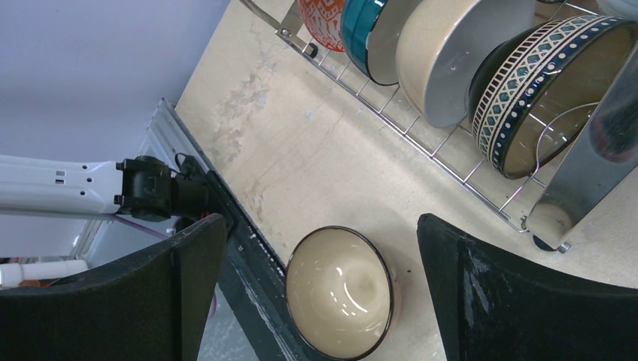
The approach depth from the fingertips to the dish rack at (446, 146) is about 16.7 centimetres.
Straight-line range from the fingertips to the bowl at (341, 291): 26.3 centimetres.
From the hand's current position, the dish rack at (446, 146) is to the right.
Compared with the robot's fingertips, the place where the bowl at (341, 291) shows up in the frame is lower.
